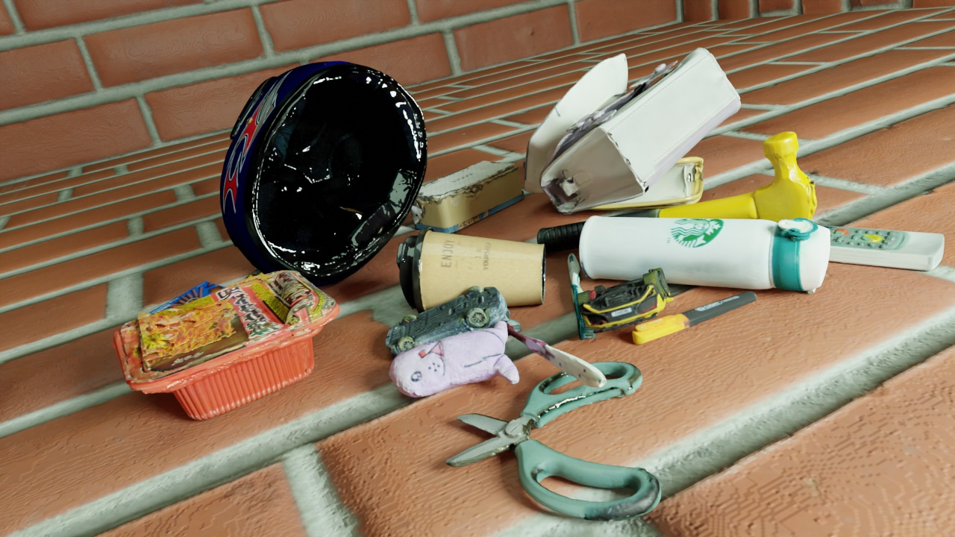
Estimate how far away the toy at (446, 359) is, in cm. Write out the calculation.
Opposite edges: (389, 376), (505, 350)
Physical size across the view ≈ 10.0 cm
Size in the image = √((505 − 389)² + (376 − 350)²) = 119 px
Focal length ≈ 680 px
Distance = focal length × physical size ÷ size in the image = 680 × 10.0 ÷ 119 = 57.1 cm
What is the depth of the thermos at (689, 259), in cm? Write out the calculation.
Opposite edges: (578, 244), (829, 256)
Physical size across the view ≈ 24.1 cm
Size in the image = √((829 − 578)² + (256 − 244)²) = 251 px
Distance = focal length × physical size ÷ size in the image = 680 × 24.1 ÷ 251 = 65.3 cm
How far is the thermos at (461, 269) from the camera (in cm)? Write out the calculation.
Opposite edges: (399, 271), (545, 271)
Physical size across the view ≈ 14.9 cm
Size in the image = 545 − 399 = 146 px
Distance = focal length × physical size ÷ size in the image = 680 × 14.9 ÷ 146 = 69.4 cm
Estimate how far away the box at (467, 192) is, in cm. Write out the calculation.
Opposite edges: (413, 219), (520, 177)
Physical size across the view ≈ 17.2 cm
Size in the image = √((520 − 413)² + (219 − 177)²) = 115 px
Distance = focal length × physical size ÷ size in the image = 680 × 17.2 ÷ 115 = 101.7 cm
